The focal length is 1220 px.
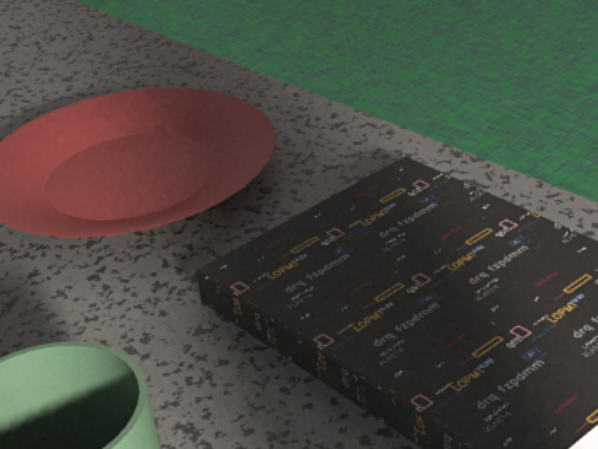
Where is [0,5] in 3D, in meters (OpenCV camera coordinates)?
(-0.275, -0.202, 1.123)

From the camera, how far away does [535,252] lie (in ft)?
2.145

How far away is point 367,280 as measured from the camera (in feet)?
2.133

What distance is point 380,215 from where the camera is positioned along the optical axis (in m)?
0.704

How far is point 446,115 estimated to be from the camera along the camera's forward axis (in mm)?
2601

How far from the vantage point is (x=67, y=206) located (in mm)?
788

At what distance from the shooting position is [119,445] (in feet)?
1.557

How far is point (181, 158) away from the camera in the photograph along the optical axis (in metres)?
0.825

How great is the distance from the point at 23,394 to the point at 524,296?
0.253 meters

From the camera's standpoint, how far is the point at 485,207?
2.287 feet

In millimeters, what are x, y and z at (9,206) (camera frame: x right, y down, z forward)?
(-183, -12, 775)

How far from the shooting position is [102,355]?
52.7 cm

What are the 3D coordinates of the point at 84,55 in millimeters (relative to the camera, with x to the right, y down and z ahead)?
(-176, -139, 1002)
